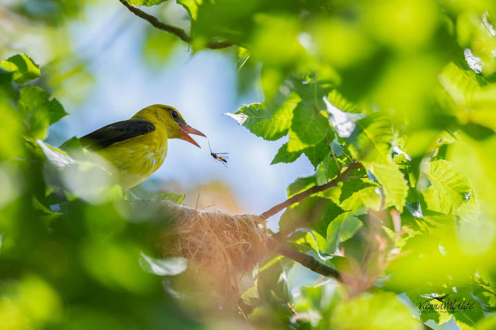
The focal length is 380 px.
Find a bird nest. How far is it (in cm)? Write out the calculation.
Location: (213, 251)
Edge pixels: (156, 211), (256, 273)
Size in the image = √((256 − 156)² + (273 − 211)²) = 118 px
Actual size ≈ 9.0 cm
Distance from the camera = focal length × actual size / size in the image = 380 × 9.0 / 118 = 29.0 cm
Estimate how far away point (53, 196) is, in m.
0.15
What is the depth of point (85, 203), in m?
0.14
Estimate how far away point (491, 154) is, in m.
0.13
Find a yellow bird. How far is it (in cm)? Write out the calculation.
Location: (138, 143)
Edge pixels: (97, 162), (185, 122)
Size in the image = √((185 − 97)² + (162 − 122)²) = 97 px
Actual size ≈ 9.6 cm
Distance from the camera = focal length × actual size / size in the image = 380 × 9.6 / 97 = 37.6 cm
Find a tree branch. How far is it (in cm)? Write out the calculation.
Location: (309, 192)
Edge pixels: (261, 216), (361, 165)
Size in the image = √((361 − 261)² + (216 − 165)²) = 112 px
Actual size ≈ 8.6 cm
Distance from the camera = focal length × actual size / size in the image = 380 × 8.6 / 112 = 29.2 cm
